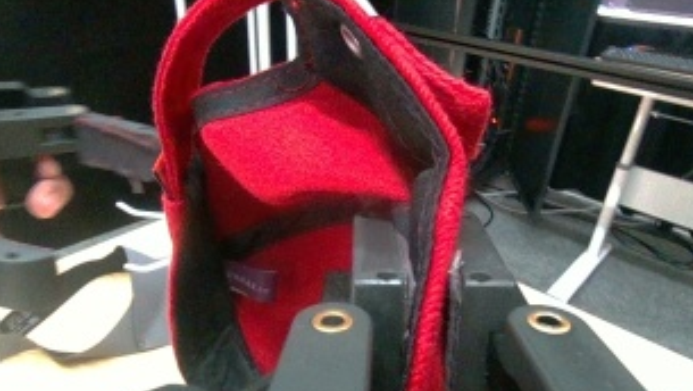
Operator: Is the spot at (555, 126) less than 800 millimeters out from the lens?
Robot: No
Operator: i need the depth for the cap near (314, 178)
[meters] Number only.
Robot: 0.136
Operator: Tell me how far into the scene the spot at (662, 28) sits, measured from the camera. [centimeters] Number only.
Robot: 146.1
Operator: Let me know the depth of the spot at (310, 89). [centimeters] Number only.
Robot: 14.7
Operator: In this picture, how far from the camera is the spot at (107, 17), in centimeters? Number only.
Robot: 110.1
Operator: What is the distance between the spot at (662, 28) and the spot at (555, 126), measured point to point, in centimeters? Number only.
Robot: 41.2
